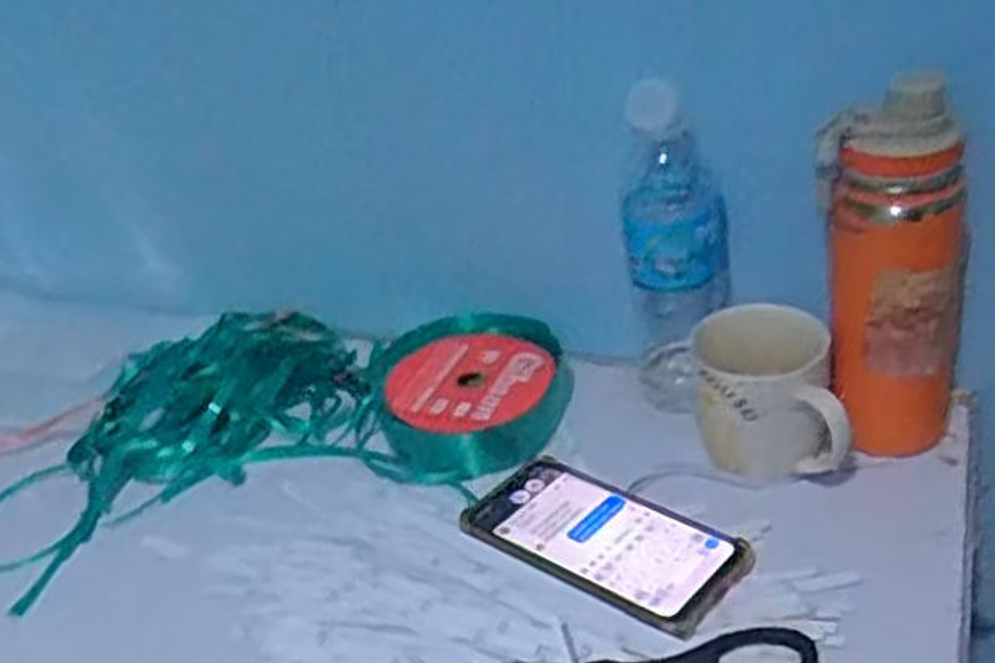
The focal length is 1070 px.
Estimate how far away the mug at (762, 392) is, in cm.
66.7
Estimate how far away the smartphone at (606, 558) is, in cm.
63.2
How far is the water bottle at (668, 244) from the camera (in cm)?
68.9
